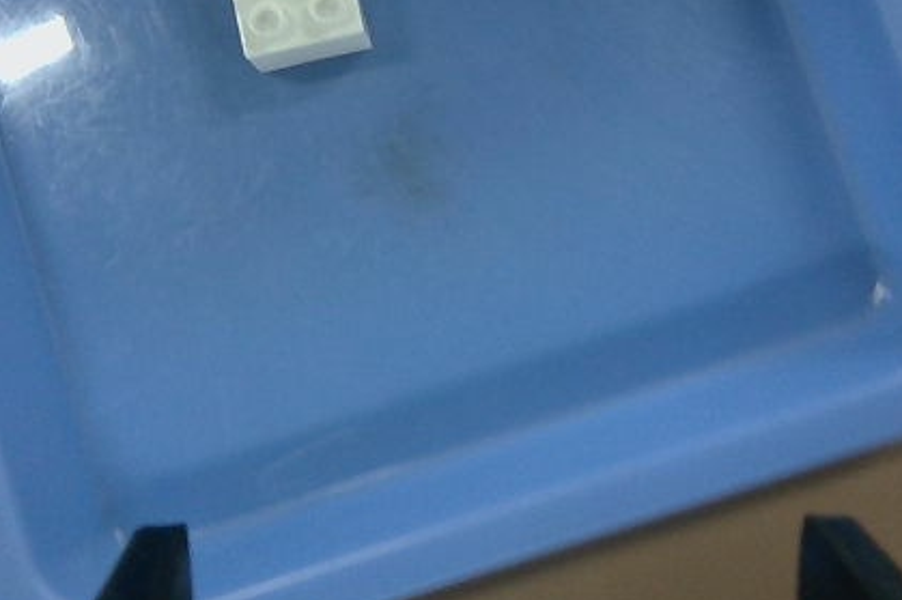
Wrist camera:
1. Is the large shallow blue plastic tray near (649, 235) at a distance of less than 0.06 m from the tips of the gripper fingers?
no
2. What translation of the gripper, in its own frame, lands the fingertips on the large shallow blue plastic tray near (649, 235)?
right: 0.050 m / up: 0.034 m / forward: 0.110 m
